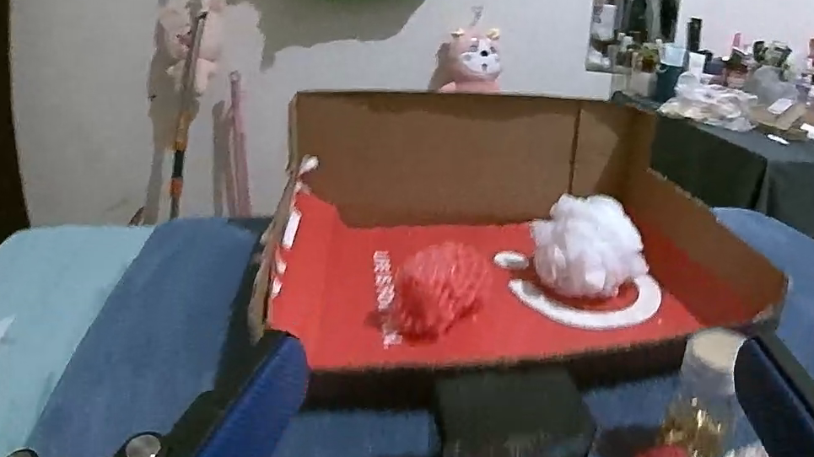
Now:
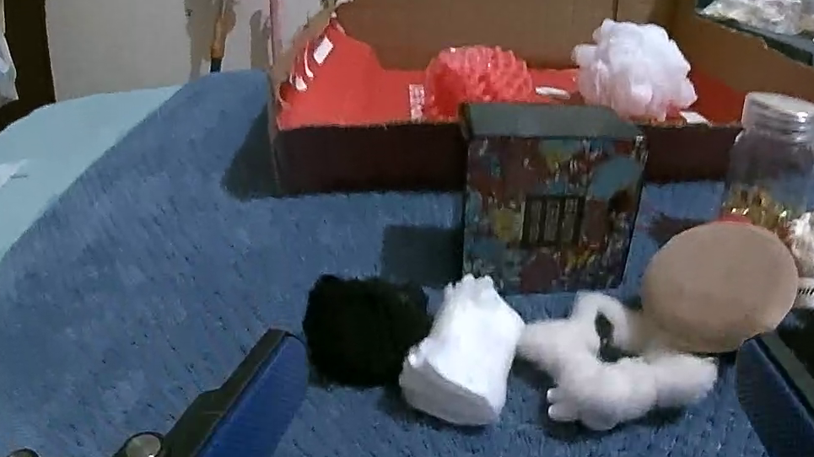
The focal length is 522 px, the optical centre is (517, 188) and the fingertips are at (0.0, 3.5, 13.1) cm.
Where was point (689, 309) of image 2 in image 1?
out of view
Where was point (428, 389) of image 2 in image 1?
out of view
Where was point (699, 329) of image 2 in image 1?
out of view
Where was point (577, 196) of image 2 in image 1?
out of view
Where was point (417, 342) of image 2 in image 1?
out of view
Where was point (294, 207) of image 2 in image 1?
[287, 435]
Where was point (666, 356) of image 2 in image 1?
out of view
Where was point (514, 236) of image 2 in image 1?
out of view
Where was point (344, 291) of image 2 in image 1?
out of view
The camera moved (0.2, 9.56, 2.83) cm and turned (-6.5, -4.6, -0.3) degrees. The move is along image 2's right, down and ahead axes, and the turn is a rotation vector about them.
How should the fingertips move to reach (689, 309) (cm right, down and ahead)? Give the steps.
In image 1: out of view, so can't triangulate
Estimated depth ≈ 15.8 cm
Right of the camera ≈ 5.5 cm
Down from the camera ≈ 3.9 cm
From the fingertips = (right, down, depth) − fingertips = (5.5, 3.9, 15.8) − (0.0, 3.5, 13.1) = (5.5, 0.4, 2.7) cm
Is that point where the fingertips would close? no
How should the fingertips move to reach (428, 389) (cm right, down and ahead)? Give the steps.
In image 1: out of view, so can't triangulate
Estimated depth ≈ 13.4 cm
Right of the camera ≈ -2.4 cm
Down from the camera ≈ 5.5 cm
From the fingertips = (right, down, depth) − fingertips = (-2.4, 5.5, 13.4) − (0.0, 3.5, 13.1) = (-2.4, 2.0, 0.3) cm
Is that point where the fingertips would close? no
